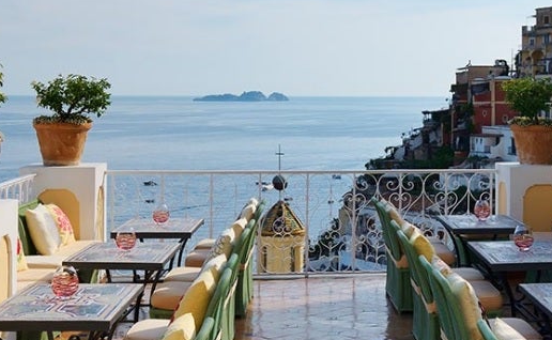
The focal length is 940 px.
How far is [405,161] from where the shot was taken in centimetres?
3041

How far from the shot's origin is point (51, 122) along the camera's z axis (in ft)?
28.1

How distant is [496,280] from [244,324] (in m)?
2.11

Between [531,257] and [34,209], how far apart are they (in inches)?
156

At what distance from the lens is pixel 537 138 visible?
28.7 ft

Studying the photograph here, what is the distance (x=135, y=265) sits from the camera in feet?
21.0

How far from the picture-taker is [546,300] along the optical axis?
4.98m

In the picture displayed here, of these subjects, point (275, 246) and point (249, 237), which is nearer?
point (249, 237)

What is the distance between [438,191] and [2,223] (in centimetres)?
513

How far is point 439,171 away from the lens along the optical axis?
358 inches

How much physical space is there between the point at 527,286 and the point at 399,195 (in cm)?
379

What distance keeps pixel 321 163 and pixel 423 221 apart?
129 ft

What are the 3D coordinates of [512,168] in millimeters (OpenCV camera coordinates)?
(2222, -15, 8730)

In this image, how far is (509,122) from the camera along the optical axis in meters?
9.22

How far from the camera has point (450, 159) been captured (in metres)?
24.3

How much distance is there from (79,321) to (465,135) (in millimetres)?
25870

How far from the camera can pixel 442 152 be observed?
26337 mm

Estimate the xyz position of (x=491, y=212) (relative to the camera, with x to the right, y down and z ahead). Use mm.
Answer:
(2124, 415, 9197)

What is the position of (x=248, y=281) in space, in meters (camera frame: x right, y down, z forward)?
(-0.22, 0.92, 7.79)
